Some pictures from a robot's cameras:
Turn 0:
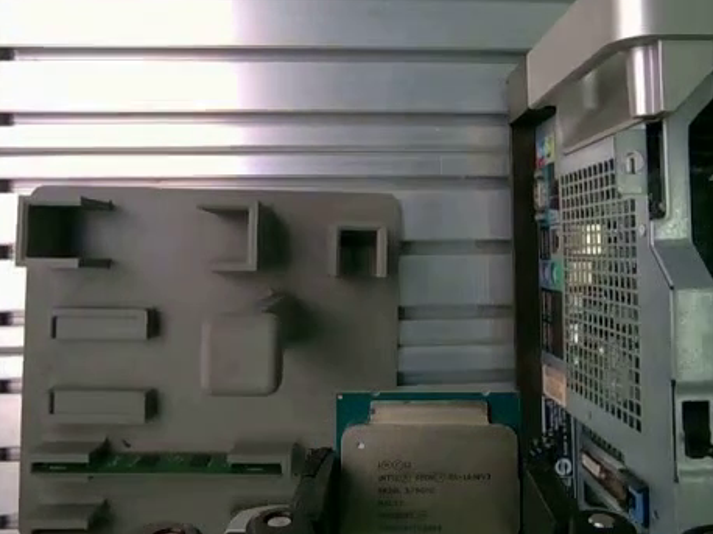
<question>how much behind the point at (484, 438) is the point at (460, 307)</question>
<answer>around 9.1 inches</answer>
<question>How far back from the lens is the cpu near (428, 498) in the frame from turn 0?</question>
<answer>around 5.9 inches</answer>
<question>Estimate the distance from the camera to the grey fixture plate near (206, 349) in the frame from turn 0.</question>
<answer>around 9.2 inches</answer>
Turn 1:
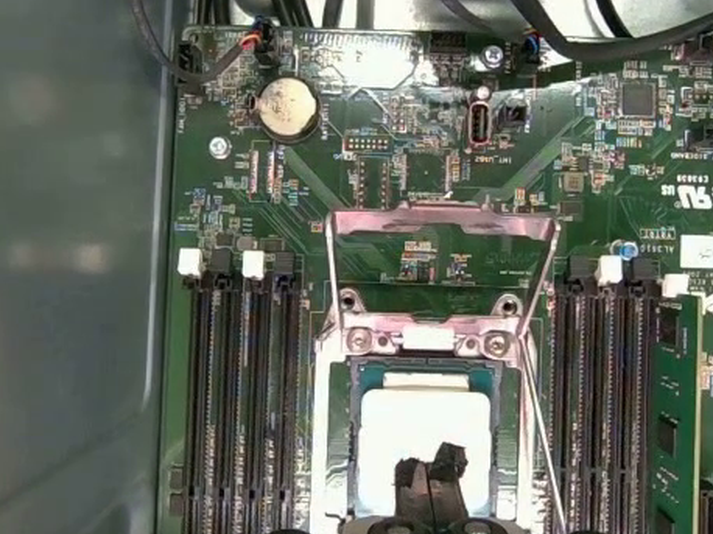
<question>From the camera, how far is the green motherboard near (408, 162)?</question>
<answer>around 8.4 inches</answer>
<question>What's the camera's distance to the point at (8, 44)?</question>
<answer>around 5.0 inches</answer>
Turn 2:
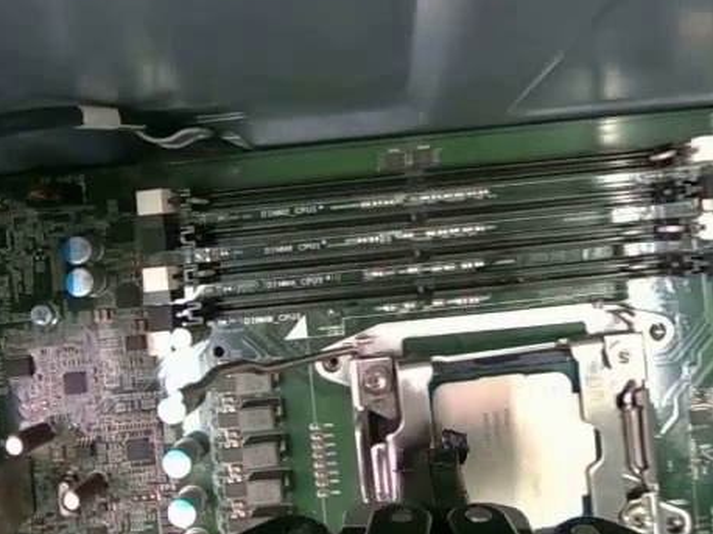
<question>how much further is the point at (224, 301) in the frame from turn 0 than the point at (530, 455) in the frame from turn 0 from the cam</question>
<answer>around 8.8 inches</answer>
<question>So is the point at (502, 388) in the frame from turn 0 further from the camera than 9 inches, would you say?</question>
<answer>yes</answer>
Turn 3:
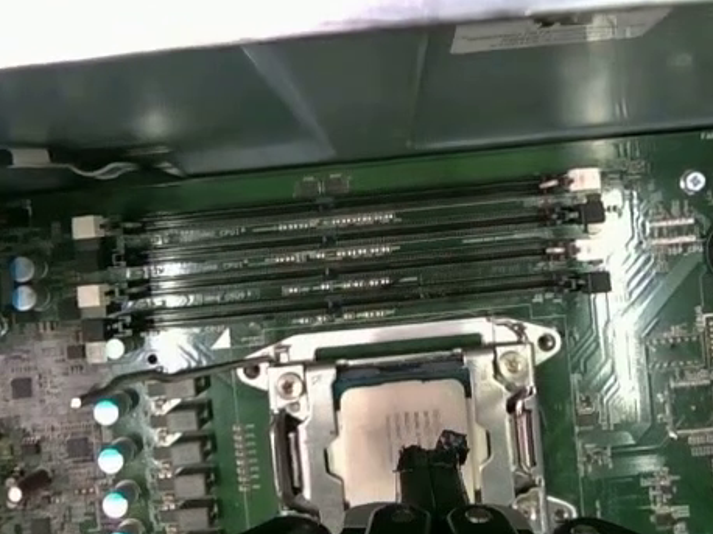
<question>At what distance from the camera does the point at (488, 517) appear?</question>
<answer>around 4.5 inches</answer>
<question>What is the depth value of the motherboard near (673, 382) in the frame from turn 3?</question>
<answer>around 7.7 inches</answer>
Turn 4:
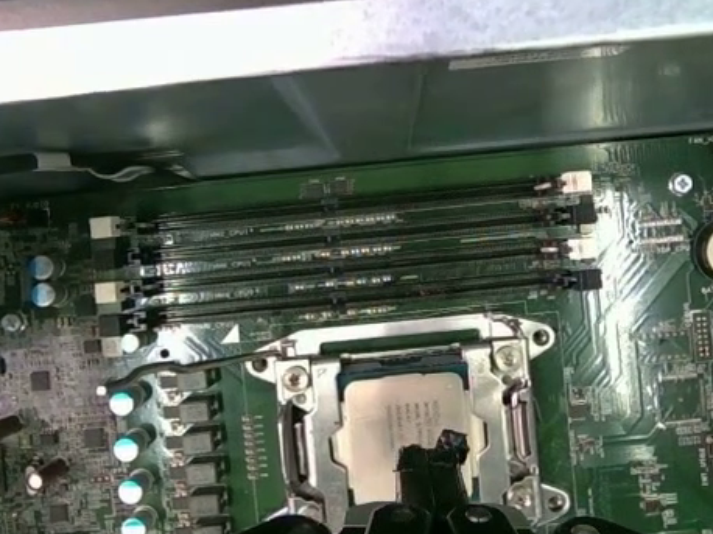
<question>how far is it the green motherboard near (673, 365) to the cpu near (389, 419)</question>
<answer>around 3.9 inches</answer>
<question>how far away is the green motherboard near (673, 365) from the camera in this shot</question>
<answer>around 8.1 inches</answer>
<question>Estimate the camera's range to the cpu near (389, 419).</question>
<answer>around 8.0 inches</answer>
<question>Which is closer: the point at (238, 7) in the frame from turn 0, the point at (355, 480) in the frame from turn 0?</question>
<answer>the point at (355, 480) in the frame from turn 0</answer>
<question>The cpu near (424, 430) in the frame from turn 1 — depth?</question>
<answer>around 8.1 inches</answer>
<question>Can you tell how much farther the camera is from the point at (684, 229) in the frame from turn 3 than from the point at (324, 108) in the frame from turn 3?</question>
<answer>around 2.5 inches</answer>
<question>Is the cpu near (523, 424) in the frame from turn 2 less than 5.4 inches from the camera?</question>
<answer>no</answer>
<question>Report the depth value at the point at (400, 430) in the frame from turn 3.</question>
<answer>around 7.6 inches</answer>
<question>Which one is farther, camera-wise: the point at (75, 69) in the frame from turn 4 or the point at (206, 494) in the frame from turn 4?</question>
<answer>the point at (206, 494) in the frame from turn 4</answer>
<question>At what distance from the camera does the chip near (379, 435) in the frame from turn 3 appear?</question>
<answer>around 7.6 inches</answer>
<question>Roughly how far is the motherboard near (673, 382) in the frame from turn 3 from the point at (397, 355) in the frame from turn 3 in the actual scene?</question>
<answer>around 3.5 inches</answer>
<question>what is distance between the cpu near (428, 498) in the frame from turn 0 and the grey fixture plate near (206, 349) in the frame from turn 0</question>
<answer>around 4.5 inches</answer>
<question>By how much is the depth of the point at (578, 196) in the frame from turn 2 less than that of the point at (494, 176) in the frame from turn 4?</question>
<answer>1.2 inches</answer>
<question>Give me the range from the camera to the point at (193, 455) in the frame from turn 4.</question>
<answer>around 8.4 inches</answer>
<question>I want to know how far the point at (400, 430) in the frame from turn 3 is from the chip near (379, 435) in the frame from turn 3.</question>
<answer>around 0.3 inches</answer>
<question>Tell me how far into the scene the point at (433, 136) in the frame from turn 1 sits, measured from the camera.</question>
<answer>around 8.4 inches</answer>
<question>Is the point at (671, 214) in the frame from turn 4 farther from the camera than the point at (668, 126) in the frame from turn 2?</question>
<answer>yes</answer>
